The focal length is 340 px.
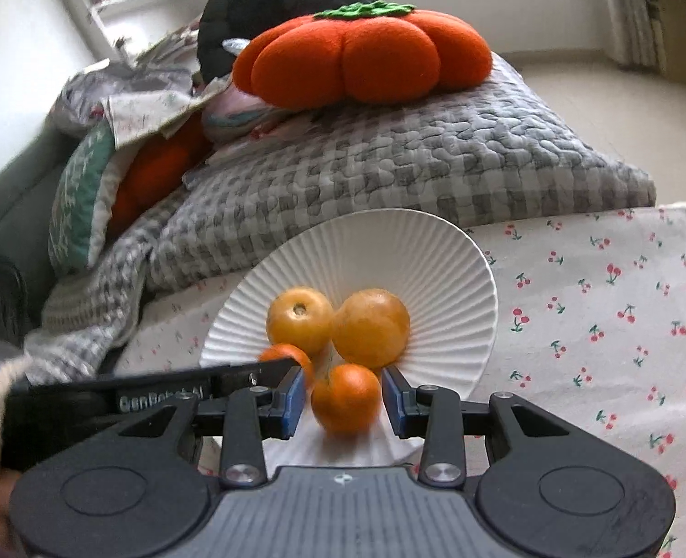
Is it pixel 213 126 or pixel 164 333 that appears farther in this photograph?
pixel 213 126

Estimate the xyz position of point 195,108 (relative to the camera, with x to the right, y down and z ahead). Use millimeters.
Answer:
(-262, -307, 512)

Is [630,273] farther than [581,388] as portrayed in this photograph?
Yes

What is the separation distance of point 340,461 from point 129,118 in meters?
0.637

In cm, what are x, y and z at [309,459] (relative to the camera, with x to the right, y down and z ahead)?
(-1.8, 9.5, 16.1)

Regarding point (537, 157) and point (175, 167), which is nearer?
point (537, 157)

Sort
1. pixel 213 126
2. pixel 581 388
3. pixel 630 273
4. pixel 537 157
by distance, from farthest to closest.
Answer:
1. pixel 213 126
2. pixel 537 157
3. pixel 630 273
4. pixel 581 388

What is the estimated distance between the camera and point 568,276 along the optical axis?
8.21 inches

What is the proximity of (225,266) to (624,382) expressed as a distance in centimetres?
39.7

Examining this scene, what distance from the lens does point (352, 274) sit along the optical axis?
271mm

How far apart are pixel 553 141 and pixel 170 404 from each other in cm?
32.6

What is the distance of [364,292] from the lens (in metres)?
0.212

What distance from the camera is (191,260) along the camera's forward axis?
39.1 cm

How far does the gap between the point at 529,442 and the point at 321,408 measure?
92 mm

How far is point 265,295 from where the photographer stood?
28.1 centimetres

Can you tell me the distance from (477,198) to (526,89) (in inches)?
9.25

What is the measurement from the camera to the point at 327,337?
0.748 feet

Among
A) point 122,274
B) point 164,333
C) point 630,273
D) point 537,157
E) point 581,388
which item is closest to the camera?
point 581,388

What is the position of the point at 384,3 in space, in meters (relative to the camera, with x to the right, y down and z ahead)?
(0.064, -0.434, 0.401)

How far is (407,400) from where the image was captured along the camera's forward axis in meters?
0.100

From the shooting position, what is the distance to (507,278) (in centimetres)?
23.1

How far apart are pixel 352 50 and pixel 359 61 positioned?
0.016 metres

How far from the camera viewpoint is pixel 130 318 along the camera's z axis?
0.402 meters
